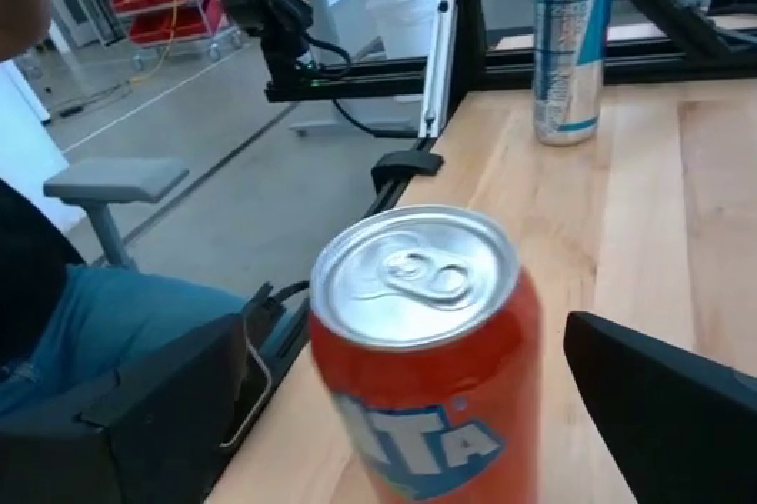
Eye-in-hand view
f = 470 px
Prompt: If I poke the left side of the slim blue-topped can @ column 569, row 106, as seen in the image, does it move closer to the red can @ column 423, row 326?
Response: no

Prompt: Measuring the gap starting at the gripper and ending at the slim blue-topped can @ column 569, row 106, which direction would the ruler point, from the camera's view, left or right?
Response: right

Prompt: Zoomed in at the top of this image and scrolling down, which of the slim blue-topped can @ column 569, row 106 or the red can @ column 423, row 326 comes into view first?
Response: the slim blue-topped can

